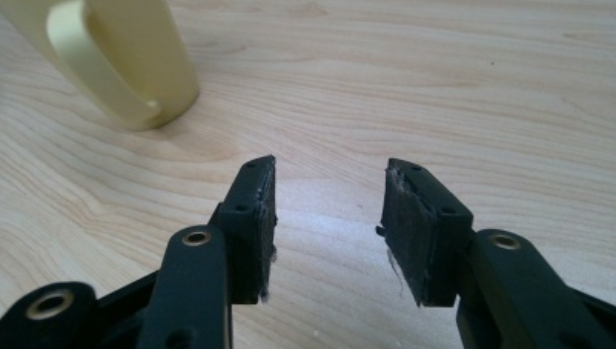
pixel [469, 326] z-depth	0.070m
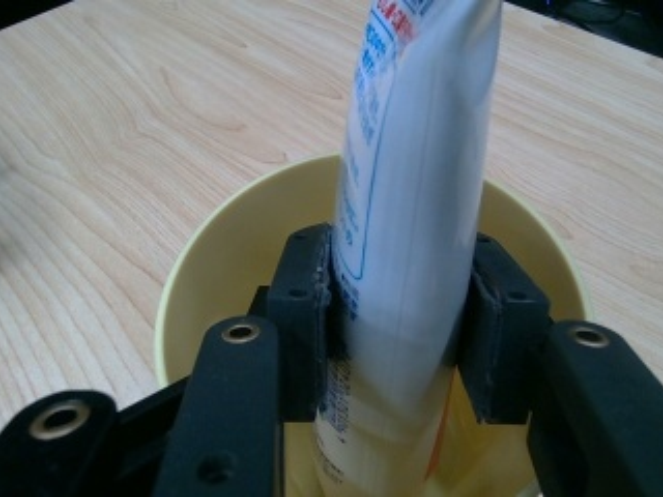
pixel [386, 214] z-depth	0.062m
